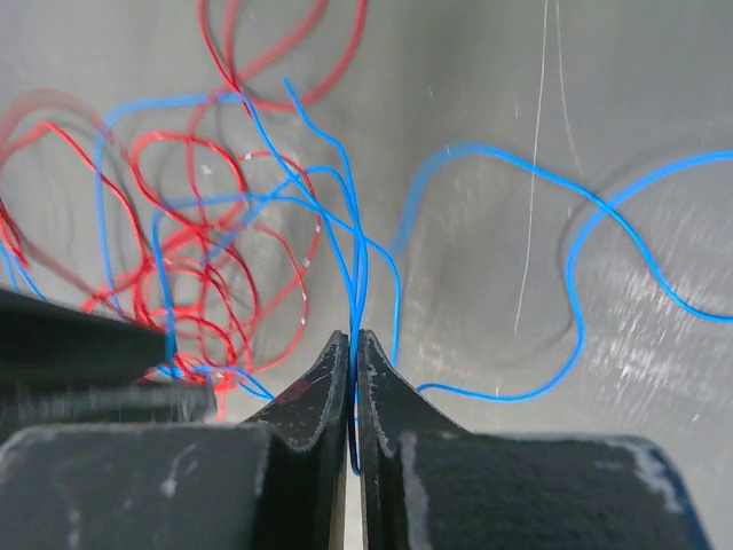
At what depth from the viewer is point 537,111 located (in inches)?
7.00

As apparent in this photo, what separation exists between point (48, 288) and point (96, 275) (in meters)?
0.05

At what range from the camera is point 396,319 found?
216 millimetres

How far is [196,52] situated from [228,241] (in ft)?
0.32

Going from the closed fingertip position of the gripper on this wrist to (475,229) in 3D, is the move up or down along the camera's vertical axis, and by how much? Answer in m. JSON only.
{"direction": "up", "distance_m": 0.041}

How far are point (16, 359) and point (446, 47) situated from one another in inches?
7.62

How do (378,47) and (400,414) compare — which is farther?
(378,47)

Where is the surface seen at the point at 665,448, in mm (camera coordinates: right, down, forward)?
(126, 71, 186)

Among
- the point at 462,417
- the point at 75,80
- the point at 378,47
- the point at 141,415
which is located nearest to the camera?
the point at 141,415

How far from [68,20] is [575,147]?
274 mm

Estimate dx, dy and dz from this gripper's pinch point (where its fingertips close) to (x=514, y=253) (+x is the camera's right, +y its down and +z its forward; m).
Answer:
(0.067, -0.031, 0.043)

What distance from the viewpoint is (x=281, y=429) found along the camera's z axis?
7.3cm

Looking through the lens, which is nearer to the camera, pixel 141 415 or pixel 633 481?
pixel 633 481

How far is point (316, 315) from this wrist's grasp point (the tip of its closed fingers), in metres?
0.09

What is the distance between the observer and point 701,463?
18.3cm

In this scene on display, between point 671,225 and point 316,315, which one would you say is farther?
point 316,315

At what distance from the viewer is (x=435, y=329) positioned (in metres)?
0.21

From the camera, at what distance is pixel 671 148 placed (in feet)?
0.54

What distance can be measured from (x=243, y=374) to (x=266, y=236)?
82mm

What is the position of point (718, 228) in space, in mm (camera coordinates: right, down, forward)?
(131, -19, 165)

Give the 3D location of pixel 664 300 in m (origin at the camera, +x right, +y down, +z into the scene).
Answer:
(0.118, 0.009, 0.176)

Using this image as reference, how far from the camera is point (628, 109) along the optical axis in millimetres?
167

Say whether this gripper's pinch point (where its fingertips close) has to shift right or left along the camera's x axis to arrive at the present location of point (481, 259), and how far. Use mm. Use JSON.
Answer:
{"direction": "right", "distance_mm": 54}

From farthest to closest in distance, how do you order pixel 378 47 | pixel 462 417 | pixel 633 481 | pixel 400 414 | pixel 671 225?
pixel 462 417 > pixel 378 47 > pixel 671 225 > pixel 400 414 > pixel 633 481

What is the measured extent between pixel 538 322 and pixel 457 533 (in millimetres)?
179

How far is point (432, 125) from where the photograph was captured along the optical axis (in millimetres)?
193

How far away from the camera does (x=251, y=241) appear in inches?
9.26
